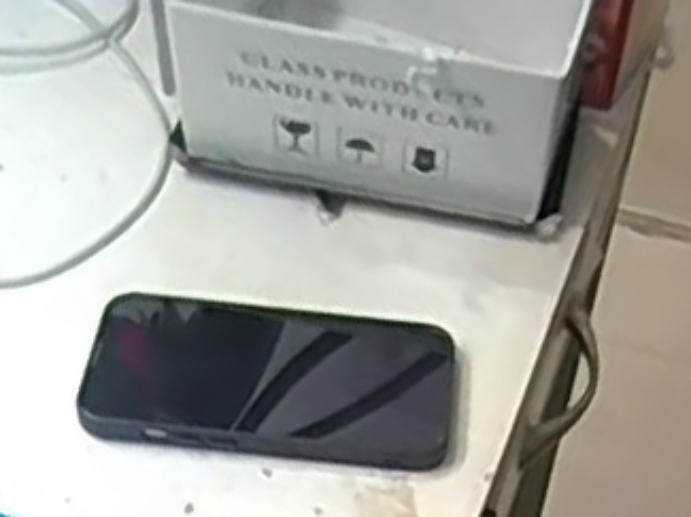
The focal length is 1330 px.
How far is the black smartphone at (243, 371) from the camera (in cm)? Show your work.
Opposite edges: (85, 366), (456, 405)
Actual size parallel to the image plane ~ 15.4 cm
Size in pixels = sqrt((456 - 85)**2 + (405 - 366)**2) = 373 px
Depth = focal length * actual size / size in pixels = 1330 * 15.4 / 373 = 54.9 cm
